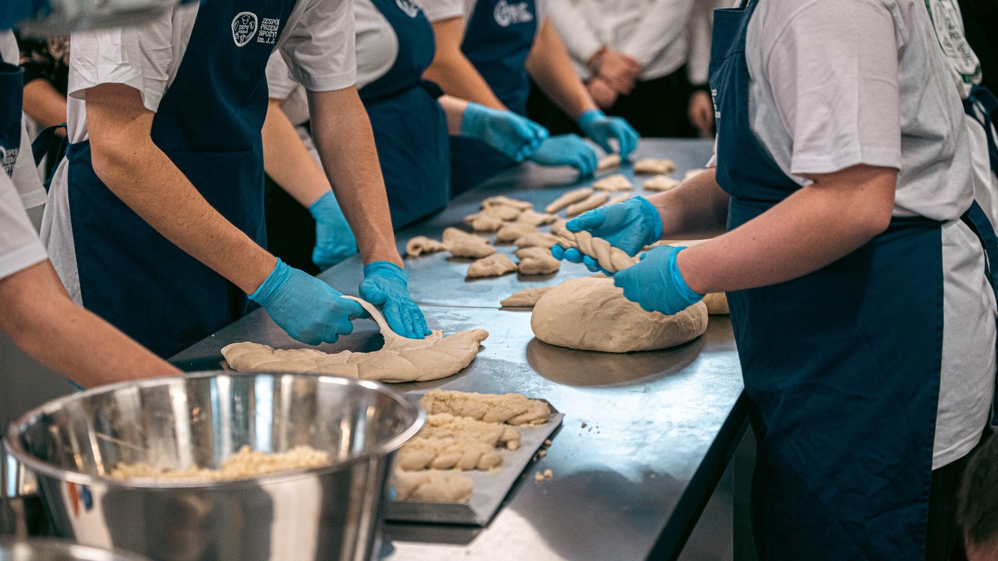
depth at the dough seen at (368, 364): 2.03m
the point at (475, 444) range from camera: 1.73m
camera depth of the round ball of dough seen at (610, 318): 2.12m
